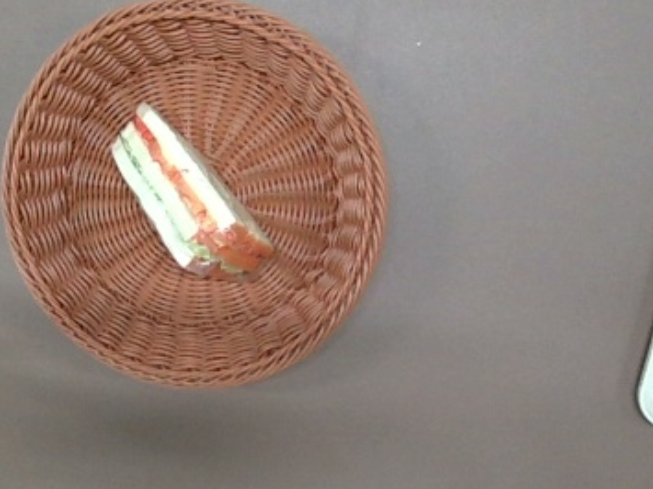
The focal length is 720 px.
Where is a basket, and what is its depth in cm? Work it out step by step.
Location: (61, 274)
Opposite edges: (56, 52), (334, 330)
Size in the image = sqrt((334 - 56)^2 + (330 - 52)^2) = 393 px
True size: about 29.0 cm
Distance = focal length * true size / size in the image = 720 * 29.0 / 393 = 53.1 cm
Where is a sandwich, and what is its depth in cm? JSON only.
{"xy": [188, 192], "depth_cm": 48.6}
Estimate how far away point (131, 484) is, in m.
0.650
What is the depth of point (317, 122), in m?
0.556
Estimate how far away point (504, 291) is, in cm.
60.2
